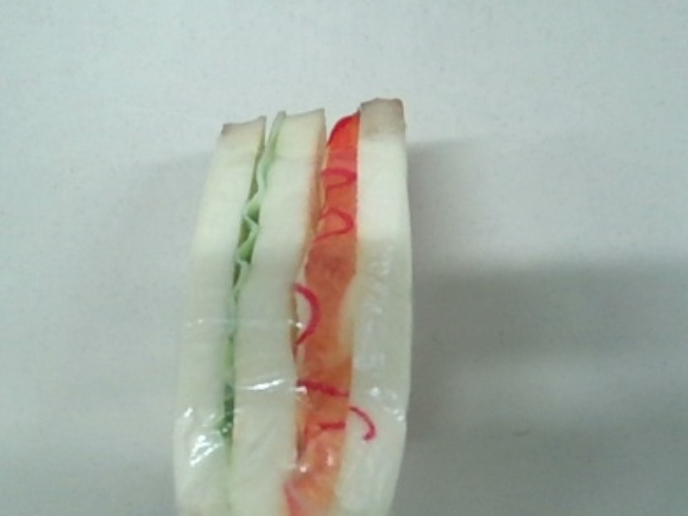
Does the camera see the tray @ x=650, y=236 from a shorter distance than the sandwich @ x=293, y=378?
Nope.
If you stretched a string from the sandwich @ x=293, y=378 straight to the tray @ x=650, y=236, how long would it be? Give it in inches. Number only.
5.8
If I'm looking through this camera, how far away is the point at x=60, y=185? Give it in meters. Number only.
0.230
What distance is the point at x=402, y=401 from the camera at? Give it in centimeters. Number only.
12.8
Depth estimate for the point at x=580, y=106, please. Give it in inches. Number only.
8.6
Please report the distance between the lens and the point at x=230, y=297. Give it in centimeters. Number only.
14.0
